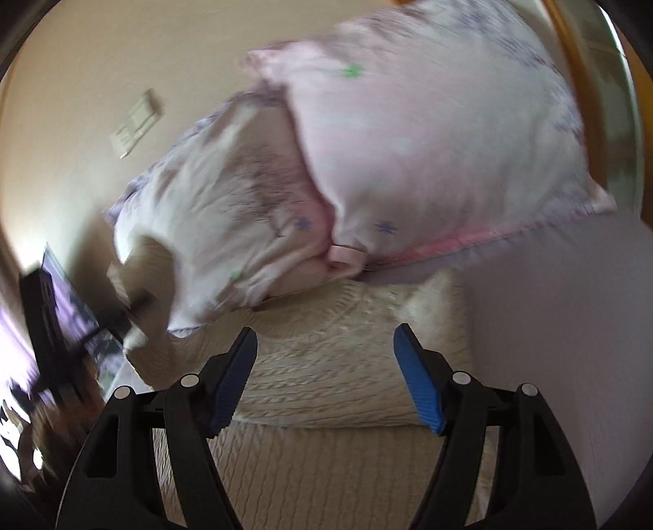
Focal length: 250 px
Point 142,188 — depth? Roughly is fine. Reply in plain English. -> From the viewpoint of this photo, point 142,188 is 355mm away.
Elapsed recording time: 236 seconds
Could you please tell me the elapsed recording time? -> 236 seconds
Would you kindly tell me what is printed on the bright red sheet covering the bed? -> The sheet is plain greyish lavender, not red.
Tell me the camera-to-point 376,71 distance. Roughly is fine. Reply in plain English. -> The distance from the camera to point 376,71 is 199mm.
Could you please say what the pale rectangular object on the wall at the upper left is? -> It appears to be a light switch panel mounted on the wall.
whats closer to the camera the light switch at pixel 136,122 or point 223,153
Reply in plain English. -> Of the two, the light switch at pixel 136,122 and point 223,153, the one nearest the camera is point 223,153.
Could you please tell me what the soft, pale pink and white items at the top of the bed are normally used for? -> They are pillows, normally used to support the head while resting or sleeping.
